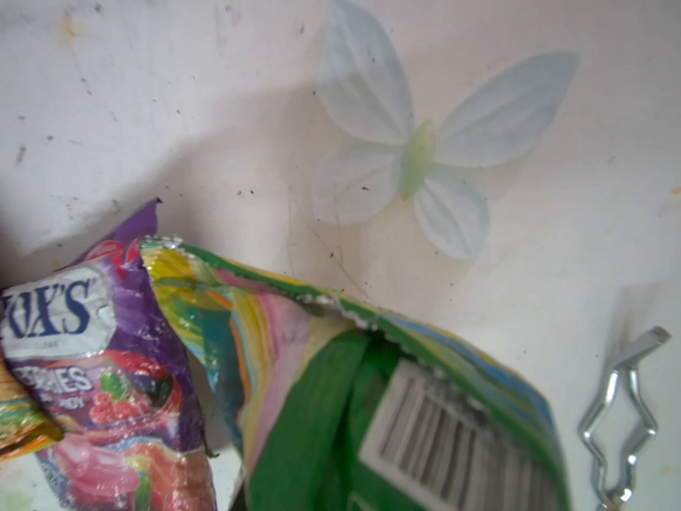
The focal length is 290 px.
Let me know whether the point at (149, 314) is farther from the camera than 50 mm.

yep

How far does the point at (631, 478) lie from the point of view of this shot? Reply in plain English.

Maybe 175 mm.

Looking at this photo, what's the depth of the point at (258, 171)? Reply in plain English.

132 mm.

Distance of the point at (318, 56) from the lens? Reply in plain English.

The camera is 124 mm from the point at (318, 56).

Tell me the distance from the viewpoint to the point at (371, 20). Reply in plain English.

The depth is 123 mm.

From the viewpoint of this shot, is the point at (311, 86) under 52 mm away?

nope

